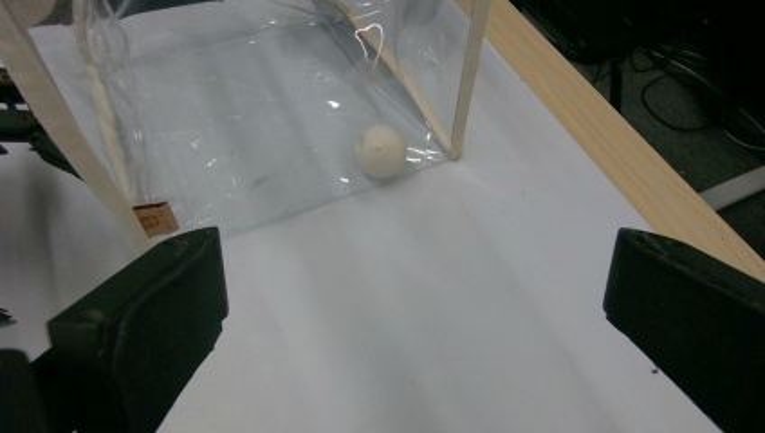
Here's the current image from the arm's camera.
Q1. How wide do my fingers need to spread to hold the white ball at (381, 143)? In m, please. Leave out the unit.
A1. 0.037

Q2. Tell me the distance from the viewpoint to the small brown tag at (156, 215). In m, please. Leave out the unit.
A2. 0.224

